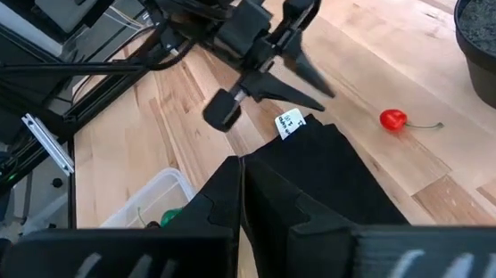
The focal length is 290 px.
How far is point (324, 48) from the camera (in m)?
0.415
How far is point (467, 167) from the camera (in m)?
0.263
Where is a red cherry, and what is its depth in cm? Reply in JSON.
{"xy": [393, 117], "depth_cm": 30.1}
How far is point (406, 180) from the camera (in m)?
0.283
